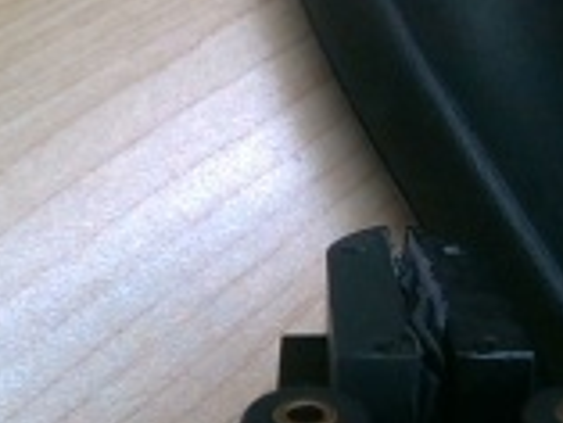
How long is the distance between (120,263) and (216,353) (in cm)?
2.1

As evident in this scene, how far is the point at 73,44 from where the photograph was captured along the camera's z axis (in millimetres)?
138

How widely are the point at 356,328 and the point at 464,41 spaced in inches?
2.78

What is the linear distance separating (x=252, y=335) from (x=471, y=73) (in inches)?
2.22

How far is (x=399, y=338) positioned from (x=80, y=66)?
3.28 inches

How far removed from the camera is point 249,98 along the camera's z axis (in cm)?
14.0

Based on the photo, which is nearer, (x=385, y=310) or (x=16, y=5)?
(x=385, y=310)

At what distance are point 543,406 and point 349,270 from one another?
0.093ft

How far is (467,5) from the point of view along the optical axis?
135mm

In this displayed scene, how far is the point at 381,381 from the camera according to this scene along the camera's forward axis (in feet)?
0.247

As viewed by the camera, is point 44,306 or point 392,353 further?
point 44,306

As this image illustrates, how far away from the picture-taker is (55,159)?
0.130 meters

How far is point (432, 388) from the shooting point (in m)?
0.079

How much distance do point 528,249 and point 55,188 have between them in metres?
0.075

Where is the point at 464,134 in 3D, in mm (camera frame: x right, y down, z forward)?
(28, -12, 121)

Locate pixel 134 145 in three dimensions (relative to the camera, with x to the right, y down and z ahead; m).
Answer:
(-0.024, -0.011, 0.133)

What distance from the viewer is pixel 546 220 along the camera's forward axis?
121 millimetres

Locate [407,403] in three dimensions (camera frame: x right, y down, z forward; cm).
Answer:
(1.3, 1.9, 7.5)

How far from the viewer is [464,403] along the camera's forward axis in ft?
0.247

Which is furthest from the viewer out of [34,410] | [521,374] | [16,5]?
[16,5]

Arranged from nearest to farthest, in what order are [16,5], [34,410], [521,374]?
1. [521,374]
2. [34,410]
3. [16,5]

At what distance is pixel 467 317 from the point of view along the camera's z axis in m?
0.081
